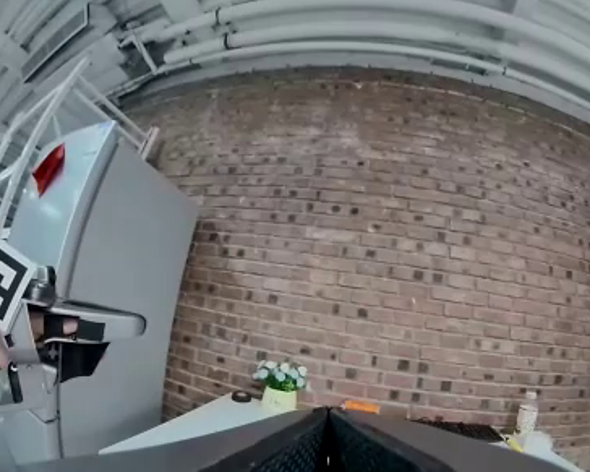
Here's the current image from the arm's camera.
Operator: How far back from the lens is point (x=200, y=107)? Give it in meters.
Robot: 1.513 meters, roughly.
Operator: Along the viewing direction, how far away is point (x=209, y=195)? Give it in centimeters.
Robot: It's roughly 122.6 centimeters from the lens.
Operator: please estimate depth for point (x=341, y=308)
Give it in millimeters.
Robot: About 885 millimeters.
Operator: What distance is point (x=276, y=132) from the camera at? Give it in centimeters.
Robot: The camera is 126.9 centimeters from point (x=276, y=132).
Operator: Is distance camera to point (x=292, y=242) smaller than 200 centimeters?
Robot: Yes.
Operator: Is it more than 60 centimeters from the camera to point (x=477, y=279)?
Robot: Yes.
